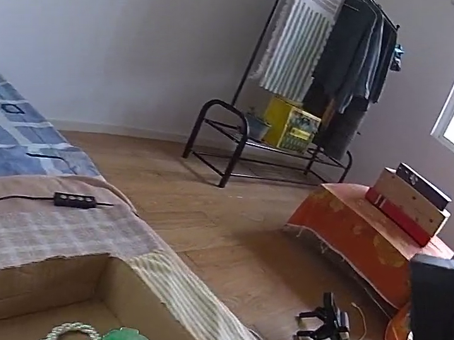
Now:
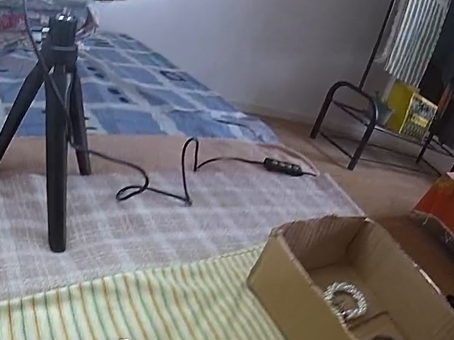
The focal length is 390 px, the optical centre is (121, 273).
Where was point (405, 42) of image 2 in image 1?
[284, 57]
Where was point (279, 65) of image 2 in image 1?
[150, 87]
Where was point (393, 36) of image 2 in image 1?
[270, 52]
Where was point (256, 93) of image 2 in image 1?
[125, 115]
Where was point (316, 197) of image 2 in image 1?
[99, 230]
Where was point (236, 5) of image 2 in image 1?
[105, 29]
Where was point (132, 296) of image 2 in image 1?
out of view
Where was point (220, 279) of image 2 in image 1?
out of view
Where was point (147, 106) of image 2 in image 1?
out of view
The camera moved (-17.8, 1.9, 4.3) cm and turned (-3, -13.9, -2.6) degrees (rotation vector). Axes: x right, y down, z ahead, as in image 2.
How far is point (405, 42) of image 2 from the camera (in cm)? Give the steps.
Same point in image 1: (284, 57)
Lens distortion: too large to triangulate
Estimated depth ≈ 128.1 cm
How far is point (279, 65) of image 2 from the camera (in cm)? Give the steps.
Same point in image 1: (150, 87)
Lens distortion: too large to triangulate
Estimated depth ≈ 168.6 cm
